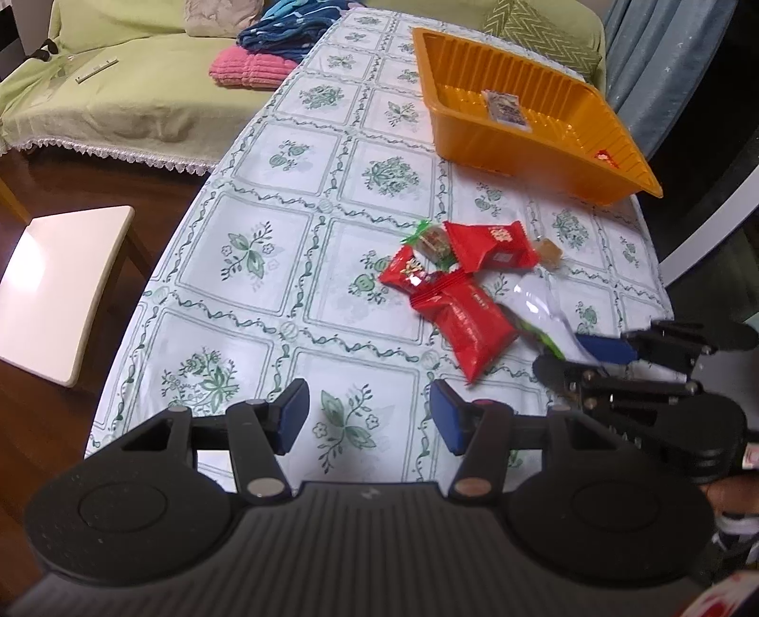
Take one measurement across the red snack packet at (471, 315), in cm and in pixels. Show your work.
Actual span ≈ 3.6 cm
Edges: (445, 336), (492, 301)
Span in the image = √((492 − 445)² + (336 − 301)²) = 59 px
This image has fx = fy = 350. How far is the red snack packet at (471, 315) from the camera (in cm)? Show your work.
Distance = focal length × actual span / span in the image = 350 × 3.6 / 59 = 21.4 cm
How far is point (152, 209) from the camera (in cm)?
112.8
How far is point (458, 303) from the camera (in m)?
0.205
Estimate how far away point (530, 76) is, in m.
0.355
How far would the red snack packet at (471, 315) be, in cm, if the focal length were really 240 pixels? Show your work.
Distance = focal length × actual span / span in the image = 240 × 3.6 / 59 = 14.6 cm
